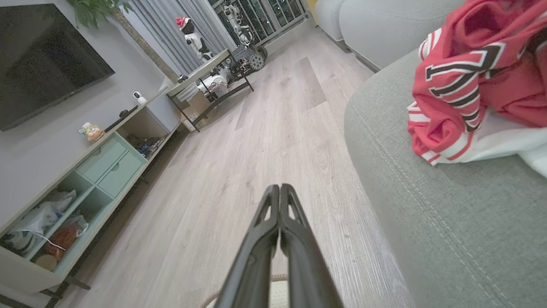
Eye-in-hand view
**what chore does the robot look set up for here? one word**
Tidying

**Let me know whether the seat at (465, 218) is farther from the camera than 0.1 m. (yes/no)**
yes

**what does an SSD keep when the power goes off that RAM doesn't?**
Its stored data

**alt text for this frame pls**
A gripper points across a living room's pale wood floor, with a red jersey on a grey sofa to the right.

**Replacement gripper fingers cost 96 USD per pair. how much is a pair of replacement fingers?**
A pair costs 96 USD.

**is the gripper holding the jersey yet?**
No, the jersey is lying on the sofa, away from the gripper.

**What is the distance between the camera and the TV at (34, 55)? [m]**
1.66 m

